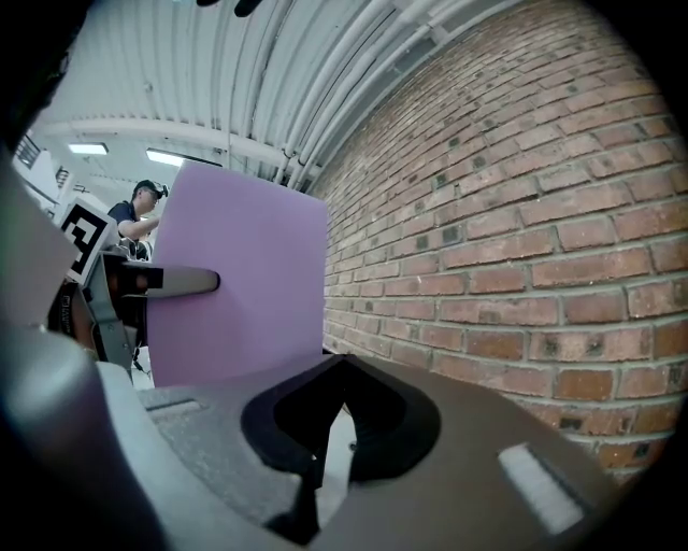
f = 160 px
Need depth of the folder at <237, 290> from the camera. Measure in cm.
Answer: Close to 18.4 cm.
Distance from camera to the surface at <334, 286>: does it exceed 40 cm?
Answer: Yes
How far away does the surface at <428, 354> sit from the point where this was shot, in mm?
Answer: I'd estimate 328 mm.
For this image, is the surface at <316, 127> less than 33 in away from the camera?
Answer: No
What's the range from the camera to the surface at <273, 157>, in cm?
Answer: 166.0 cm, roughly.
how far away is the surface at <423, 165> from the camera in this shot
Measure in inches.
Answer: Approximately 17.7 in.
